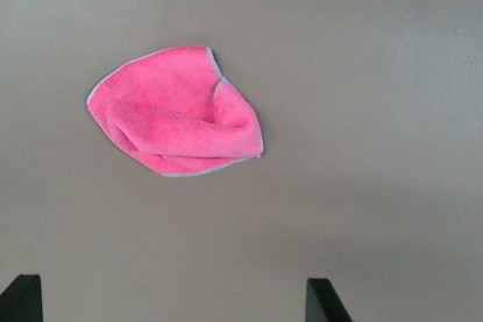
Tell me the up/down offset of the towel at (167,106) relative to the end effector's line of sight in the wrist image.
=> Up by 3.4 cm
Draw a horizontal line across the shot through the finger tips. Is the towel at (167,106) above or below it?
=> Above
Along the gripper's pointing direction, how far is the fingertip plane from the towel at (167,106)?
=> 39.7 cm
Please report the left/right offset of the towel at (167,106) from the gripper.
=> Left by 3.5 cm
